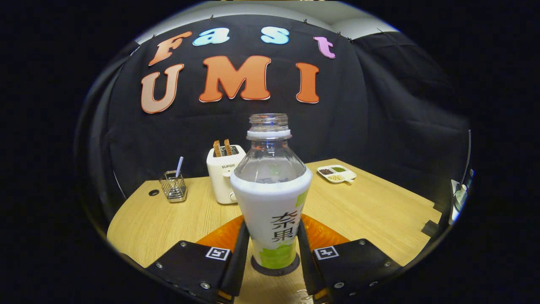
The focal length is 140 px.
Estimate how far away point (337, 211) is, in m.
0.330
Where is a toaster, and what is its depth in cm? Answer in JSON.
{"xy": [222, 165], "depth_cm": 33.0}
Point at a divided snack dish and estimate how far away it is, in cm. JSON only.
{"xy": [336, 173], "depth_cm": 55.2}
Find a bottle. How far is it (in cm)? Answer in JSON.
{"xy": [271, 176], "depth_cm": 8.6}
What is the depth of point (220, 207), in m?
0.351
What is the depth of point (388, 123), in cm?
73.9
